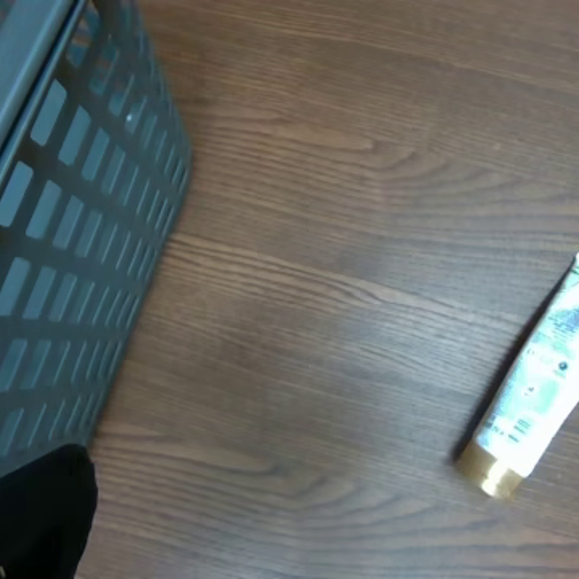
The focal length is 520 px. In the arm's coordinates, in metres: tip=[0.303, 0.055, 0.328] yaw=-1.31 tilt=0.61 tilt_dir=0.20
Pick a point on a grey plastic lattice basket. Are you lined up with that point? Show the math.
Grey plastic lattice basket: at (18, 142)
Spot straight below the gripper: (342, 396)
Offset right in the picture ~ -0.123 m
Offset up in the picture ~ 0.100 m
Picture right, in the arm's axes = (cos(yaw), sin(yaw)) = (cos(-1.31), sin(-1.31)) = (0.258, -0.966)
Picture up, in the arm's axes = (-sin(yaw), cos(yaw)) = (0.966, 0.258)
Move = offset right * picture right + offset up * picture up = -0.123 * (0.258, -0.966) + 0.100 * (0.966, 0.258) = (0.065, 0.145) m
Target = tip + move = (0.303, 0.055) + (0.065, 0.145) = (0.368, 0.200) m
Length of the move = sqrt(0.065**2 + 0.145**2) = 0.159 m
Lined up (within 0.02 m)? 0.159 >= 0.02, so no
